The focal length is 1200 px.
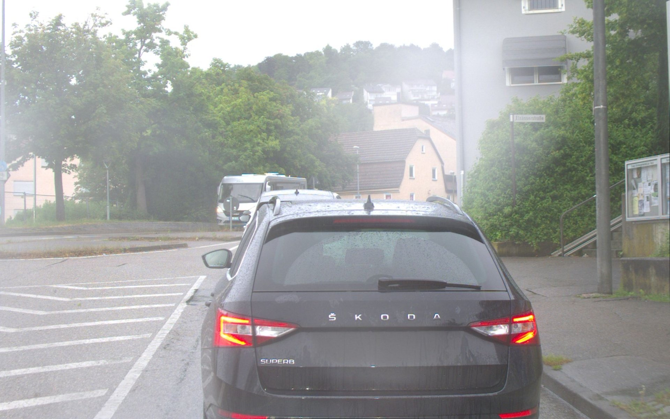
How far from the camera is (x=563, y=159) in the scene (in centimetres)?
2460

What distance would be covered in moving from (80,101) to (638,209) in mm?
27602

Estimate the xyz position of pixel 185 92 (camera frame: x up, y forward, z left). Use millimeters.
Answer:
(5002, 53594, 6605)

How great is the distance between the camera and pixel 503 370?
5280 millimetres

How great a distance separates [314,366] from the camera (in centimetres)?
520

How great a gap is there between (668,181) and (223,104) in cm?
3858

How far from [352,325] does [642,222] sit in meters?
16.8

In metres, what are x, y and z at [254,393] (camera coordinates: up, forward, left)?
(-0.83, 5.34, 0.35)

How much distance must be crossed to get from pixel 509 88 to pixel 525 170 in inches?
357

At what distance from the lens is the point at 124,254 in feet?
88.9

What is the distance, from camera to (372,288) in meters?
5.32

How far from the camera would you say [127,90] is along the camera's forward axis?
4453 cm

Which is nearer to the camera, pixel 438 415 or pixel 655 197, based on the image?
pixel 438 415

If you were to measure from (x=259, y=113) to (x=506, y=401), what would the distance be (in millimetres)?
65829

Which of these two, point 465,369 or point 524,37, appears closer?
point 465,369

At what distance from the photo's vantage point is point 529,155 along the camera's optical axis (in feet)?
81.0

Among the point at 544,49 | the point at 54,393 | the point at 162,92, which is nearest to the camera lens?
the point at 54,393

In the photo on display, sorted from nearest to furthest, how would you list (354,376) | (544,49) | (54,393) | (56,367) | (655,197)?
1. (354,376)
2. (54,393)
3. (56,367)
4. (655,197)
5. (544,49)

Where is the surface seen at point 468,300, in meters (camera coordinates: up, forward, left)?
(-0.43, 5.41, -0.62)

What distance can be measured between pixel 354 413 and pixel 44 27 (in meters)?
41.3

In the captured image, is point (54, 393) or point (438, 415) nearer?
point (438, 415)

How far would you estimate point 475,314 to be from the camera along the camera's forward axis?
526cm

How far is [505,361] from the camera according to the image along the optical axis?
5307 mm
